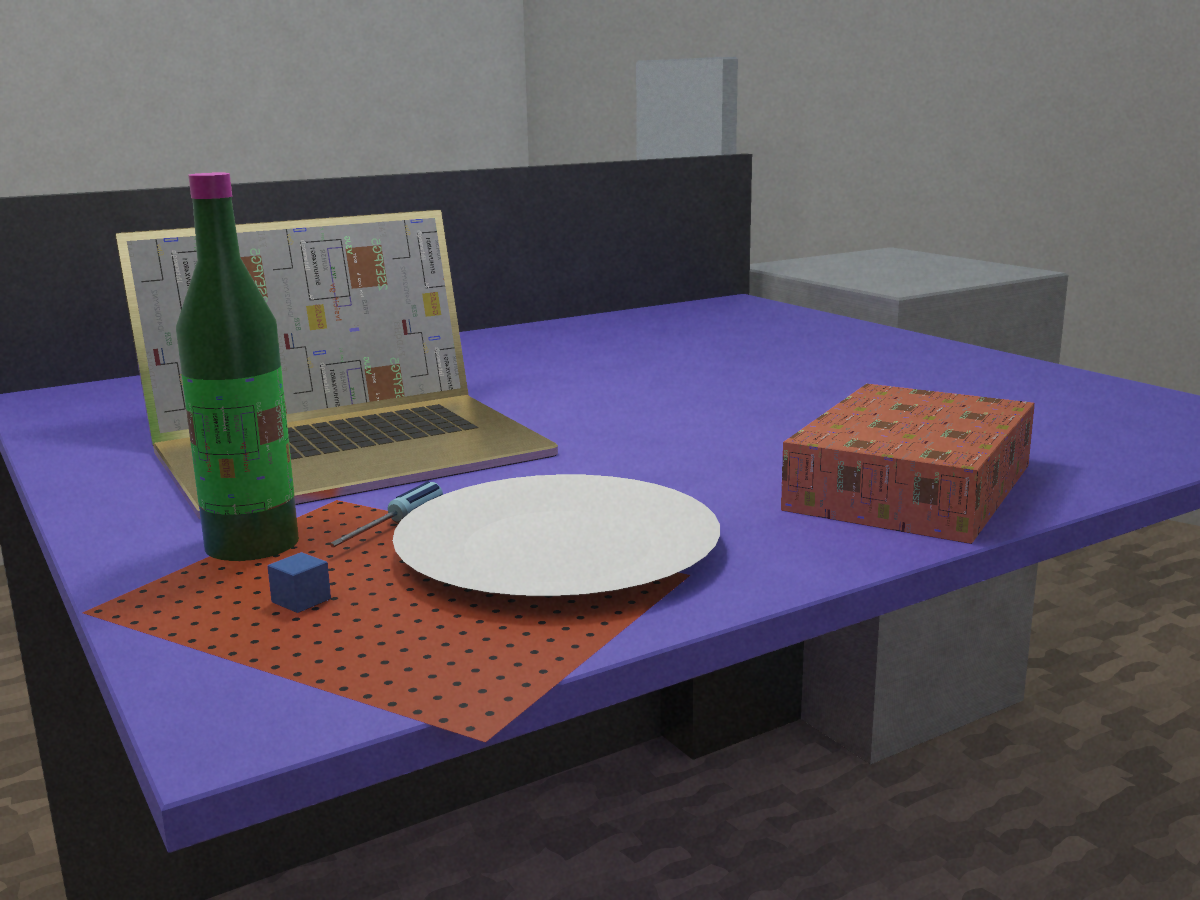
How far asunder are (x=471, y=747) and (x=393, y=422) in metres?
0.608

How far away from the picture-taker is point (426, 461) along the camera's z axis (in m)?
1.133

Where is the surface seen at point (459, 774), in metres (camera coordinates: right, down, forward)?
(-0.241, 0.557, 1.988)

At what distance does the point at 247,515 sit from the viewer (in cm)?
92.3

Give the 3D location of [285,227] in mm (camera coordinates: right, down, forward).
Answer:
(-345, -244, 1270)

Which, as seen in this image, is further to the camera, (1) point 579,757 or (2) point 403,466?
(1) point 579,757

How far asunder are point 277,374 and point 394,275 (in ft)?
1.422

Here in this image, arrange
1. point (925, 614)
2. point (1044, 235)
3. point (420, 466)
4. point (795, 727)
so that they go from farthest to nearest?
point (1044, 235) → point (795, 727) → point (925, 614) → point (420, 466)

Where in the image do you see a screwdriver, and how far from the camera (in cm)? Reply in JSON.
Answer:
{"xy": [399, 507], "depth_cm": 99.5}

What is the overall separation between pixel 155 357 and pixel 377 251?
271 millimetres

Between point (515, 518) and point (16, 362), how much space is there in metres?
0.826

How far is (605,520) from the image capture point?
0.994 metres

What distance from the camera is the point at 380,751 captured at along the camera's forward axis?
2.225 ft

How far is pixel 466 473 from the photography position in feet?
3.719

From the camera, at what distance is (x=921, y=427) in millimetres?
1033

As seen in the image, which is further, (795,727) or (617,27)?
(617,27)

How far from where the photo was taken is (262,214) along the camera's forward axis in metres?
1.578

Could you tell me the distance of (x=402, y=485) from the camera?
1103 millimetres

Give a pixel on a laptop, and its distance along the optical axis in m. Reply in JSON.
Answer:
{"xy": [336, 352], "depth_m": 1.298}
